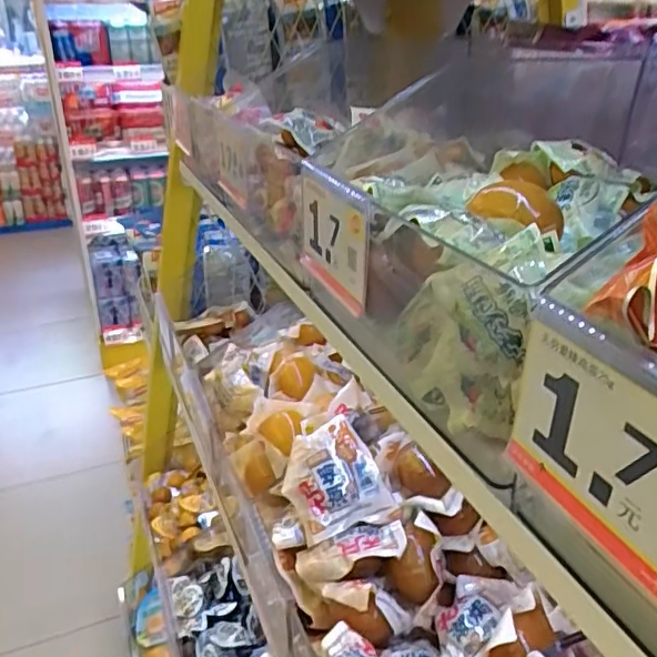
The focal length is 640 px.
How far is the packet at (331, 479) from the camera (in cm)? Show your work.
Opposite edges: (299, 435), (348, 528)
Actual size: about 7.0 cm
Apparent size = sqrt((348 - 299)^2 + (528 - 435)^2) = 105 px
Distance = focal length * actual size / apparent size = 640 * 7.0 / 105 = 42.7 cm
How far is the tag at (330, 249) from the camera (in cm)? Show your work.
Opposite edges: (304, 163), (358, 316)
Actual size: about 9.2 cm
Apparent size = sqrt((358 - 304)^2 + (316 - 163)^2) = 162 px
Distance = focal length * actual size / apparent size = 640 * 9.2 / 162 = 36.3 cm
